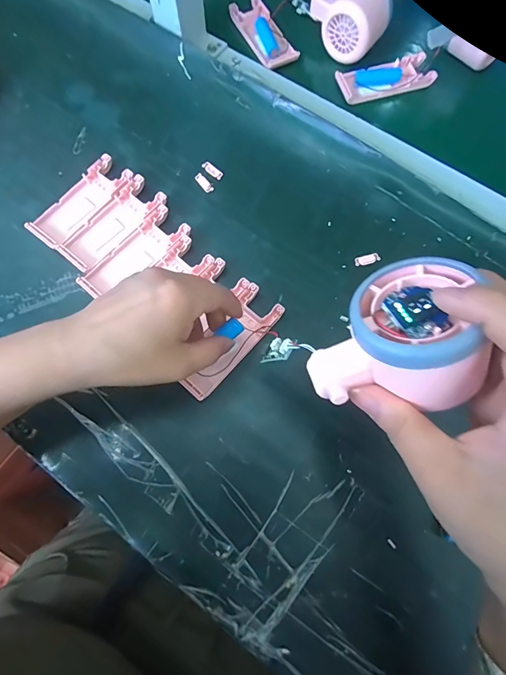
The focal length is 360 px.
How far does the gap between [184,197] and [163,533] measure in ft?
0.971

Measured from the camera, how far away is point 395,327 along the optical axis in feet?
0.529

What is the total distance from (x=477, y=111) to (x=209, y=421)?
668 mm

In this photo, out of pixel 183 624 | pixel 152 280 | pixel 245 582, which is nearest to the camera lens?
pixel 152 280

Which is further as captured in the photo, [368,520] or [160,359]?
[368,520]

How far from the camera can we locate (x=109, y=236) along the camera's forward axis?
33.7cm

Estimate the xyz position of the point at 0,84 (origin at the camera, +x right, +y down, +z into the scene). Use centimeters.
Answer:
(-27.9, -27.9, 39.3)

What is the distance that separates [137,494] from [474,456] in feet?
0.767

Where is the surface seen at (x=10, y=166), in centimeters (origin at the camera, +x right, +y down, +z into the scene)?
(-24.8, -17.4, 36.4)

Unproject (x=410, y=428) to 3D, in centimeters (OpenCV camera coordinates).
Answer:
(7.1, 4.1, 16.1)

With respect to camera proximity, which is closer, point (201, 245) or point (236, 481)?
point (236, 481)

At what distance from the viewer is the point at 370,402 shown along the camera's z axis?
17.1 centimetres

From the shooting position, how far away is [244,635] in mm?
247

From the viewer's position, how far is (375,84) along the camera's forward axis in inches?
15.38

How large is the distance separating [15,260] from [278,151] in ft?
0.898

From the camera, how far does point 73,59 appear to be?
40.2cm

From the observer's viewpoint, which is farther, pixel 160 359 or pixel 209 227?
pixel 209 227

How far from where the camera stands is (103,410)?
0.969ft

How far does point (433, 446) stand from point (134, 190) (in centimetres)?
33.2

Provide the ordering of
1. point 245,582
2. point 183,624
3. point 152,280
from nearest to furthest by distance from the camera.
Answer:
point 152,280, point 245,582, point 183,624

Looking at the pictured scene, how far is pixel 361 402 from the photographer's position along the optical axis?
173 mm

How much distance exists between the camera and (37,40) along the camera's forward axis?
16.10 inches

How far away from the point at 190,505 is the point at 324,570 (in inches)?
4.28
